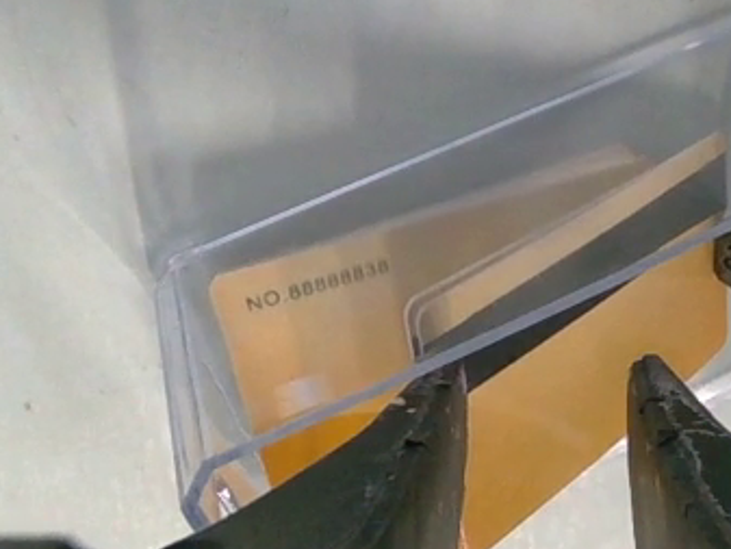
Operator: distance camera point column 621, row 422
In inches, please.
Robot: It's roughly 7.7in from the lens.
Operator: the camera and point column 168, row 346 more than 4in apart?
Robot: Yes.
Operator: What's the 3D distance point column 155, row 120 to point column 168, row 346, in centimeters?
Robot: About 4.2cm apart.
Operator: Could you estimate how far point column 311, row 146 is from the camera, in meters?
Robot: Approximately 0.170m.
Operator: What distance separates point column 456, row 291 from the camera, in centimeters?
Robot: The depth is 17.3cm.
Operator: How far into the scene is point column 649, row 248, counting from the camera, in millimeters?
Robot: 183mm.
